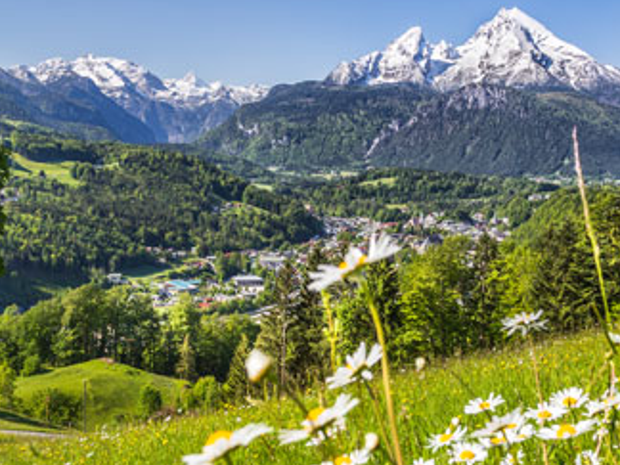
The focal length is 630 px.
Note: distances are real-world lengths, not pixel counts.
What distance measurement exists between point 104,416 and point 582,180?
64099mm

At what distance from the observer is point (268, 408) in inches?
311

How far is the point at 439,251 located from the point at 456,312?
22.9m

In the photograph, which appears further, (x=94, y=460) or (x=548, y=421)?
(x=94, y=460)

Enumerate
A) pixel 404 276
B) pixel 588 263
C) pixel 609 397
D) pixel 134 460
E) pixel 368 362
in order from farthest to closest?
pixel 404 276, pixel 588 263, pixel 134 460, pixel 609 397, pixel 368 362

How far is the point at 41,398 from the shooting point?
6005 centimetres

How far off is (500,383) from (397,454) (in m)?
5.74

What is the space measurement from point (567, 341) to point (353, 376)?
400 inches

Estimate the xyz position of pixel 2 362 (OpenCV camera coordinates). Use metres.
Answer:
(-35.58, 15.03, 69.83)

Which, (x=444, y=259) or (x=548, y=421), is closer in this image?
(x=548, y=421)

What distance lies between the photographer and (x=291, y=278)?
3695cm

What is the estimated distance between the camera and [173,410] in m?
11.5

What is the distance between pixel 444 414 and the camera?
5239 mm

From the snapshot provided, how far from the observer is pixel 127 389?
217 feet

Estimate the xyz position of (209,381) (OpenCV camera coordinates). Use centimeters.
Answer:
(-1175, 1707, 7172)

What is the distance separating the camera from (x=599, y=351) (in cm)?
688

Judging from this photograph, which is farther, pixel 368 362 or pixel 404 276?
pixel 404 276

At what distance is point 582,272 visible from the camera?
4617cm

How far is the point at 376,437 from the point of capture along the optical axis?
973 millimetres

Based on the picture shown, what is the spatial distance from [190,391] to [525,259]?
1559 inches

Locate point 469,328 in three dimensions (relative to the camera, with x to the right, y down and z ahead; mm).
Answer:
(13088, 7964, 54481)

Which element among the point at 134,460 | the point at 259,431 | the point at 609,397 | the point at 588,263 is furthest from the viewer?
the point at 588,263

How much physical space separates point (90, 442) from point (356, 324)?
30.4 m
